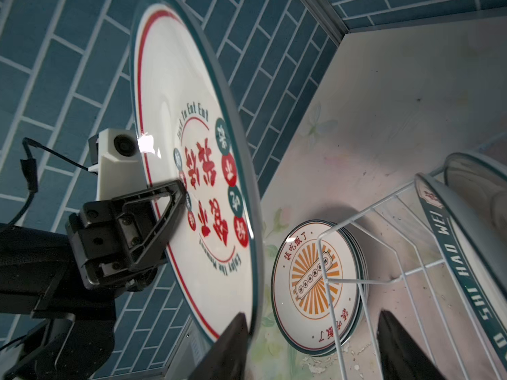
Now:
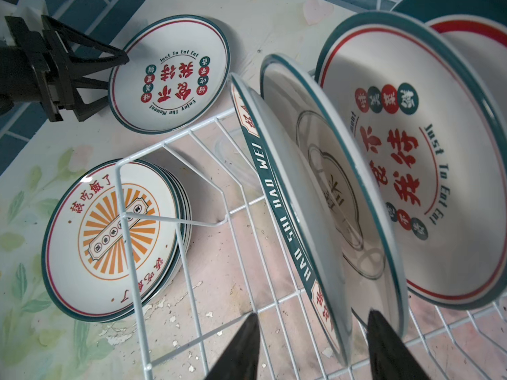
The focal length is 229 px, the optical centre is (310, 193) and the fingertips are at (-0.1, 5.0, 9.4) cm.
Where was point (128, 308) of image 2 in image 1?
[324, 350]
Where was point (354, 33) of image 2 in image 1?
out of view
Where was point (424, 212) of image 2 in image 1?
out of view
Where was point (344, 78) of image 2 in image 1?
out of view
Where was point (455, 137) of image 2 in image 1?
out of view
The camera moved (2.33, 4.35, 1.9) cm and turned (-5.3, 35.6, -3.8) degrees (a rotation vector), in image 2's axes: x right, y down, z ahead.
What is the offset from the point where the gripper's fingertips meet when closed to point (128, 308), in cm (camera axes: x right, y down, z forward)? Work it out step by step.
In image 1: (324, 350)
Lens distortion: small, but non-square pixels can throw off triangulation
Estimated depth ≈ 25.1 cm
Right of the camera ≈ -20.1 cm
Down from the camera ≈ 11.8 cm
Offset = (right, down, depth) − fingertips = (-20.1, 11.8, 25.1) − (-0.1, 5.0, 9.4) = (-20.0, 6.8, 15.7) cm
Between the fingers? no
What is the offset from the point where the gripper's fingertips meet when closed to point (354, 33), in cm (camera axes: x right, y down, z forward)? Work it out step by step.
In image 1: out of view, so can't triangulate
Estimated depth ≈ 13.0 cm
Right of the camera ≈ 2.5 cm
Down from the camera ≈ -8.5 cm
Offset = (right, down, depth) − fingertips = (2.5, -8.5, 13.0) − (-0.1, 5.0, 9.4) = (2.6, -13.5, 3.6) cm
Between the fingers? no
